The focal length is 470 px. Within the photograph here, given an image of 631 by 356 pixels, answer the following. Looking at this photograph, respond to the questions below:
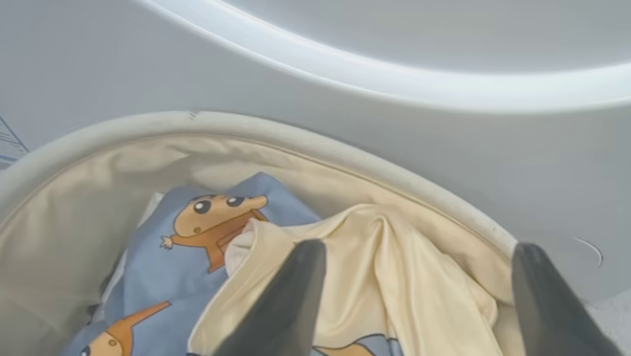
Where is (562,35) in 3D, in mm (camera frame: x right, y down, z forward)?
(119, -71, 215)

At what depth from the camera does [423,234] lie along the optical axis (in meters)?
0.271

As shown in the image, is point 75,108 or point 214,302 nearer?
point 214,302

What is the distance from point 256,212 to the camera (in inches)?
10.68

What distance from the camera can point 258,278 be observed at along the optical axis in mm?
242

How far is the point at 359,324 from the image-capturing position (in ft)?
0.771

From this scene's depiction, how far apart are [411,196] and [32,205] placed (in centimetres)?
18.6

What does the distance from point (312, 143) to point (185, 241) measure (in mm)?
85

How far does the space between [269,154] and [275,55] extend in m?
0.055

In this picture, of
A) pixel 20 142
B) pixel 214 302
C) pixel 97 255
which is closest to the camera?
pixel 214 302

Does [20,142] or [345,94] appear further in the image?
[20,142]

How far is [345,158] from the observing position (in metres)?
0.275

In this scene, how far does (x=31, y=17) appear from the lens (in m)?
0.285

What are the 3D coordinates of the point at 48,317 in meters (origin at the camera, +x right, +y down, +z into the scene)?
(-0.136, 0.073, 0.277)

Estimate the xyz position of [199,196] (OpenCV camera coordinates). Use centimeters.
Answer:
(-6.4, 1.2, 29.2)

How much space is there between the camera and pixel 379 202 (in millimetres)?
273

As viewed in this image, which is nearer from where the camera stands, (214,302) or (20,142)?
(214,302)

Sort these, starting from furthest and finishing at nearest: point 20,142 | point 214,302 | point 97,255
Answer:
point 20,142 > point 97,255 > point 214,302

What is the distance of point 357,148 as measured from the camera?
27.7 centimetres

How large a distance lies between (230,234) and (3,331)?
11.0 centimetres

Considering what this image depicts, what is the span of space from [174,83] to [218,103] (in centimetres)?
2.6

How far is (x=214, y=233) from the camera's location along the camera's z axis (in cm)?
27.1

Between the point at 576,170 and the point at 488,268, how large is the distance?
0.278ft
